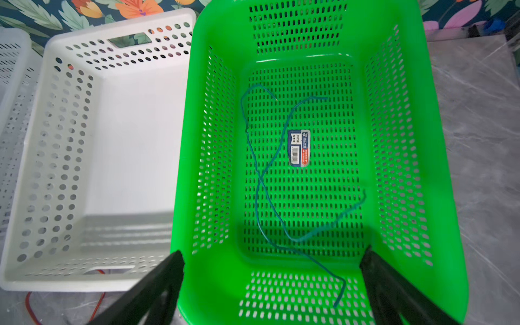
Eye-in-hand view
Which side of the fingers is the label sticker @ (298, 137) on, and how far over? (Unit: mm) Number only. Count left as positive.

-45

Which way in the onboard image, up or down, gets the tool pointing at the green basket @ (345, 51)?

up

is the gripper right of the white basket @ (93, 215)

Yes

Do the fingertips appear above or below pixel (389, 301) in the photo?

Above

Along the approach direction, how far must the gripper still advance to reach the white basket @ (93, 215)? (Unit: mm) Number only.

173

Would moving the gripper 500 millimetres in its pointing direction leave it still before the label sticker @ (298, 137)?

No

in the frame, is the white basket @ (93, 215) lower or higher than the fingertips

Higher

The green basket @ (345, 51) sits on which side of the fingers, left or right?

right

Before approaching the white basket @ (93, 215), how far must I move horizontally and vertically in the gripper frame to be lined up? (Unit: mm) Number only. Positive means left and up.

304, -134

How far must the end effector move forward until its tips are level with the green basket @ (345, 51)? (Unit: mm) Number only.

263

